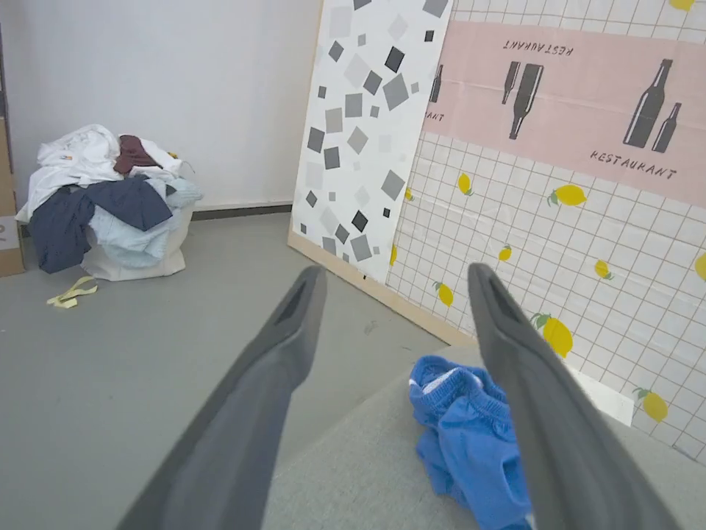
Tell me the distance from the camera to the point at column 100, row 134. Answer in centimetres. Roughly 115.9 centimetres.
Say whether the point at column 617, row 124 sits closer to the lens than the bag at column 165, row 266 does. yes
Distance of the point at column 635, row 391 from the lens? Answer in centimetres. Around 81.2 centimetres.
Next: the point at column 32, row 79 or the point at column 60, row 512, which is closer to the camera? The point at column 60, row 512 is nearer.
